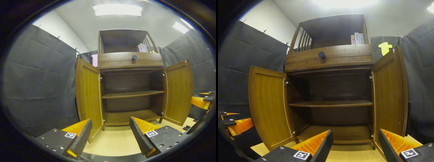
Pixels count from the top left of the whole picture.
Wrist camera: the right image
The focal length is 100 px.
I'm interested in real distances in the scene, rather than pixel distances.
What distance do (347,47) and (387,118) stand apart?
38.6 cm

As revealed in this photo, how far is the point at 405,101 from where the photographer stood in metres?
0.153

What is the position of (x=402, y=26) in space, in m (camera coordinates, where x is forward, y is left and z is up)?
(0.744, -0.871, 0.848)

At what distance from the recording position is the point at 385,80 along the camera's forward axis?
261 mm

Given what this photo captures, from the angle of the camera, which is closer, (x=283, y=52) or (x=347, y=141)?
(x=347, y=141)

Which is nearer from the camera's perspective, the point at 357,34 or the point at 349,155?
the point at 349,155

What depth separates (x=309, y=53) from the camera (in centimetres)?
47.5

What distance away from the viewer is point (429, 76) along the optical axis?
35.3cm

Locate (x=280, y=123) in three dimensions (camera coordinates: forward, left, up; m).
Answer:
(0.407, 0.249, -0.229)

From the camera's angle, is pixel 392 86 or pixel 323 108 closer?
pixel 392 86

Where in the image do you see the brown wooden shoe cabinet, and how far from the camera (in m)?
(330, 60), 0.433 m

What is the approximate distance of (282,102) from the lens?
0.457 m

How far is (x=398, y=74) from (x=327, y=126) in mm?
599

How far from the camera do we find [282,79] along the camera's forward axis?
473mm

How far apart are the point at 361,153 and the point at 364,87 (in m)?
0.468

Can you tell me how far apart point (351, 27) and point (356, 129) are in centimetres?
82.1

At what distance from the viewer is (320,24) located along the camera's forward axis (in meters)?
0.614

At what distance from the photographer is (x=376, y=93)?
13.41 inches
